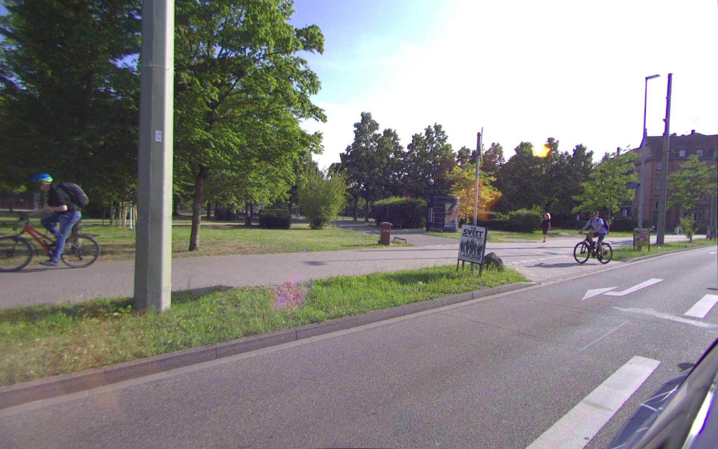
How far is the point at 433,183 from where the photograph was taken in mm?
53271

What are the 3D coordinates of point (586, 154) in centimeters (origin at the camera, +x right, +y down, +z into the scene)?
(3450, -943, 5519)

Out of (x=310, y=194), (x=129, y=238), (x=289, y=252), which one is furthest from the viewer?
(x=310, y=194)

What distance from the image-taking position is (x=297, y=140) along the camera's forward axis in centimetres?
1154

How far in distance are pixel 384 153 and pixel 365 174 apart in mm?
4269

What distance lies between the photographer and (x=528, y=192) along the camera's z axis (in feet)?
184

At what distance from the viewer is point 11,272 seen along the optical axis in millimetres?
6764

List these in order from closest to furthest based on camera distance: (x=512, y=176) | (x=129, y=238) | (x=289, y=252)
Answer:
(x=289, y=252) < (x=129, y=238) < (x=512, y=176)

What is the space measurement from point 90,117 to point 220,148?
11.2ft

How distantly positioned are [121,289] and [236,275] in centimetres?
201

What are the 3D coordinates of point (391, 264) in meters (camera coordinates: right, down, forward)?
(1.00, 1.14, 10.02)

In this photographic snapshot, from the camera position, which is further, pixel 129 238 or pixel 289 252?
pixel 129 238

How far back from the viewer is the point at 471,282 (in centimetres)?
796

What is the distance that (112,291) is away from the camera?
5789 mm

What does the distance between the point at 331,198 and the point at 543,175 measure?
1579 inches

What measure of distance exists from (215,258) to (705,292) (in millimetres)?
11201

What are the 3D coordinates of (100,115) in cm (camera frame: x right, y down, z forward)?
(-611, -242, 893)

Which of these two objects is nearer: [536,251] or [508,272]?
[508,272]

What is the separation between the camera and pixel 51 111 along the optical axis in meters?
8.08

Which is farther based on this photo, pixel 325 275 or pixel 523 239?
pixel 523 239

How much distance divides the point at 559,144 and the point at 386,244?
50.5 metres

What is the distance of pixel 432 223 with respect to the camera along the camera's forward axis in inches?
1108

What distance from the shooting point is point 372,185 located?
47.0 m
